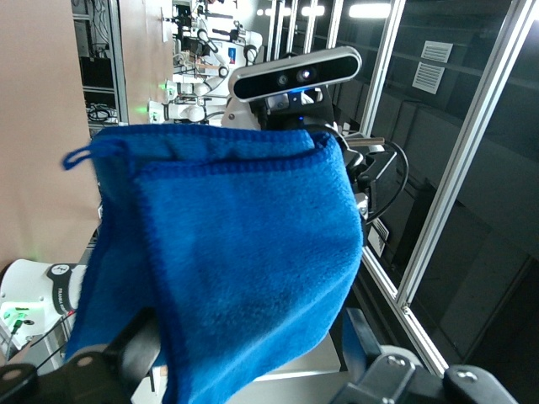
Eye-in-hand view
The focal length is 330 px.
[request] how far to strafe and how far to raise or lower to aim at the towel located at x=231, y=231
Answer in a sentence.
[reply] Jog 0.8 centimeters left and 5.2 centimeters up.
